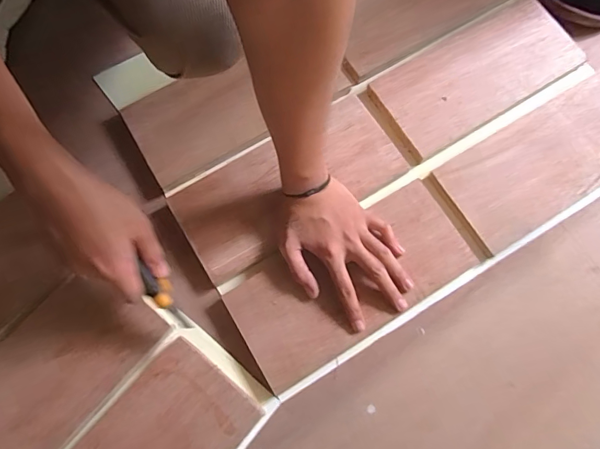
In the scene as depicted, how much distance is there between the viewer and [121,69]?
54.5 cm

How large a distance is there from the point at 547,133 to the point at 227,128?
1.247 ft

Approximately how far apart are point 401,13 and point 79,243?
0.478m

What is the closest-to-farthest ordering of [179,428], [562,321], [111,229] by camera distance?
[111,229], [179,428], [562,321]

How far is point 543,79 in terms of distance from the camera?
1.689ft

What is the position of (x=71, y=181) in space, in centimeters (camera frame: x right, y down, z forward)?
(-17.0, -3.2, 31.2)

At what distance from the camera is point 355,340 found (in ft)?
1.433

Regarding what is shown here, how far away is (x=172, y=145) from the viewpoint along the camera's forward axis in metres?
0.493

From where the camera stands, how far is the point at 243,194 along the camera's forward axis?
18.95 inches

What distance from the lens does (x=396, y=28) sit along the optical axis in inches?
21.46

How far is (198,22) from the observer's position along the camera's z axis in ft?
0.957

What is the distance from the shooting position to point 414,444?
426 mm

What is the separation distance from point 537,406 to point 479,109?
1.112 feet

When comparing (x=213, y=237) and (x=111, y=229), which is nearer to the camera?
(x=111, y=229)

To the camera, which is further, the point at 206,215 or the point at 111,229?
the point at 206,215

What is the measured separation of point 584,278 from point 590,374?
10.4 centimetres

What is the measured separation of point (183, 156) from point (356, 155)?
0.202 meters

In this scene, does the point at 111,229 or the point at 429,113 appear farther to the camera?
the point at 429,113

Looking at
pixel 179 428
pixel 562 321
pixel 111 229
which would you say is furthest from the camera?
pixel 562 321

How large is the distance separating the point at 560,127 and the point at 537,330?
242 mm

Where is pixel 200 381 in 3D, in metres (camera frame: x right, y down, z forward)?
(-0.100, 0.158, 0.423)

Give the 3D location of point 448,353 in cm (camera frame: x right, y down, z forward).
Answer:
(15.9, 13.9, 45.2)

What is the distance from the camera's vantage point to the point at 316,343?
0.433 m
